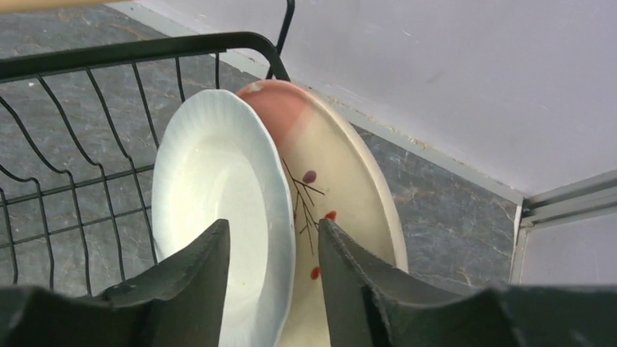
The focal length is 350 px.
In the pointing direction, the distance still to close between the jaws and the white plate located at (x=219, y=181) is 7.7 cm.
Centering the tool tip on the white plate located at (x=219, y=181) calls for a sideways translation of 4.0 cm to the left.
